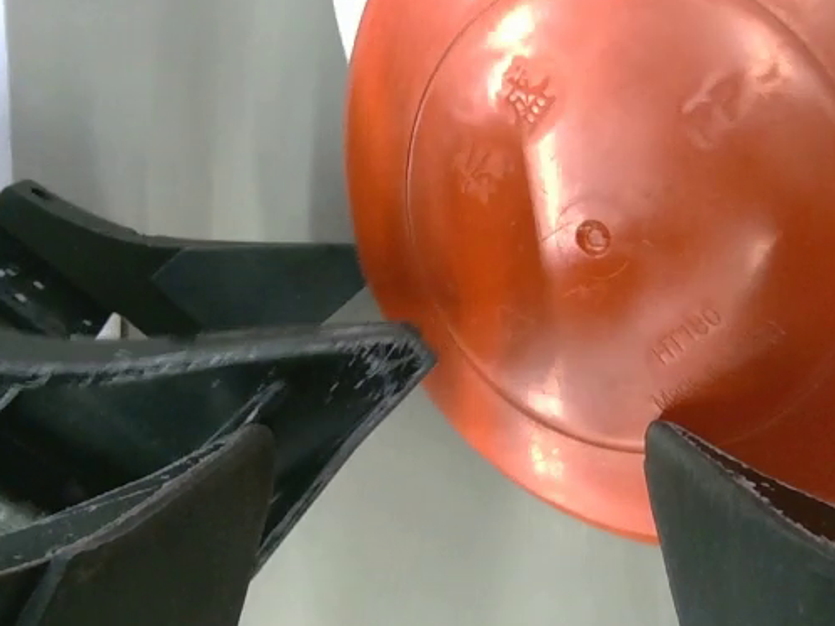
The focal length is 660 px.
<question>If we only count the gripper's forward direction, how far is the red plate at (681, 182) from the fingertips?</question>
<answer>Roughly 2.3 cm.</answer>
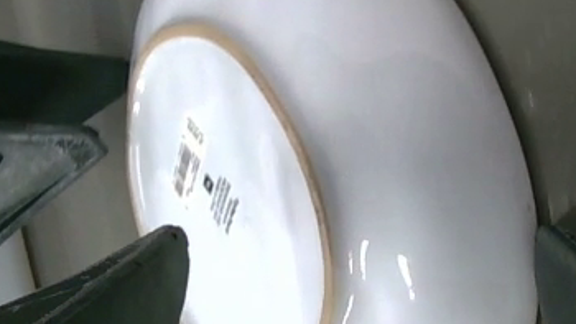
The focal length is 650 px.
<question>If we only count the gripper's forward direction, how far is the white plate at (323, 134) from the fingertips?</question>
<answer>Roughly 2.8 cm.</answer>
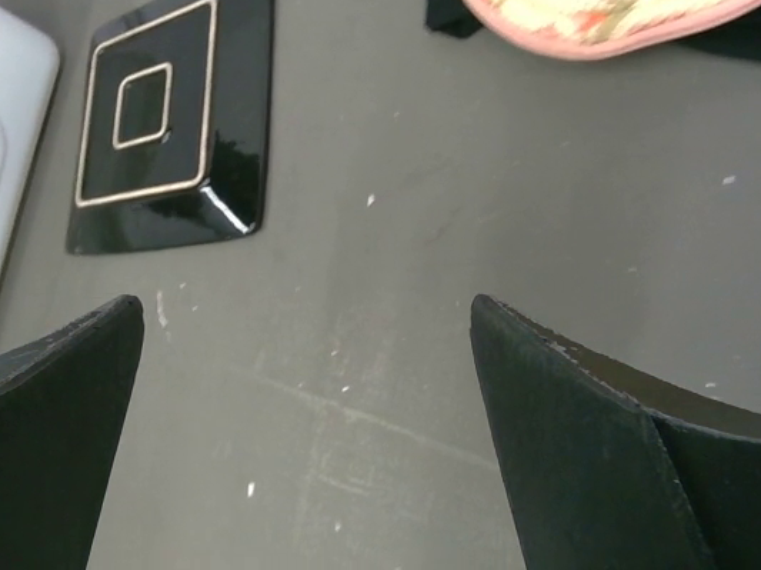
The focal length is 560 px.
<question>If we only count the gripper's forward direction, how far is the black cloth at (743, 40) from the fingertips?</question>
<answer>Roughly 12.7 cm.</answer>
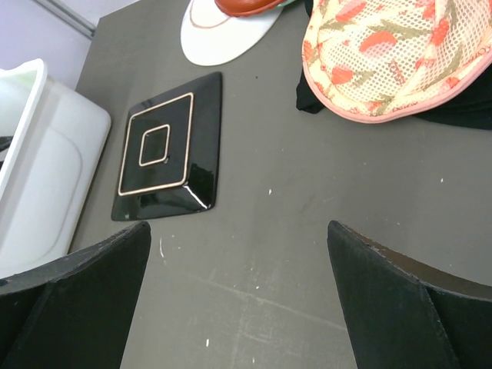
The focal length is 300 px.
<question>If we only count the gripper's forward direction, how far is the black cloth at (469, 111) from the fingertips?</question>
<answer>Roughly 13.0 cm.</answer>
